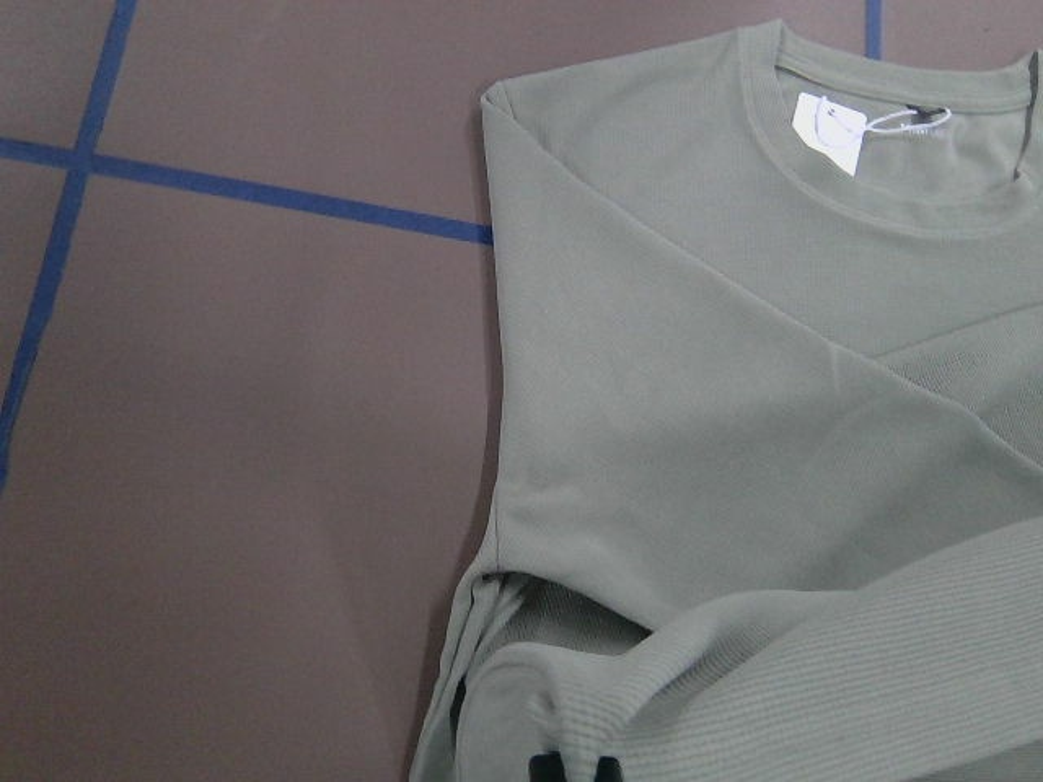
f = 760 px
1. Is the breadth of the tag at (825,127) smaller than 0.8 in?
a. Yes b. No
b.
